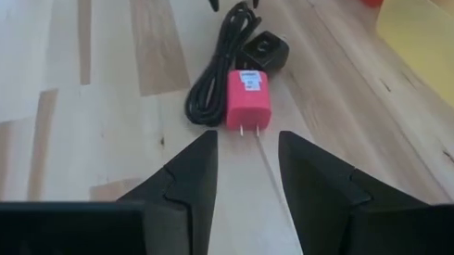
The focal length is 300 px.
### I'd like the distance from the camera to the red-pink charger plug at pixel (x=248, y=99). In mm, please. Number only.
229

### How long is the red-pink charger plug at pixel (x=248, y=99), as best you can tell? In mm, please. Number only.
49

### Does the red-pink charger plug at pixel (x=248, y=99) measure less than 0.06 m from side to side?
Yes

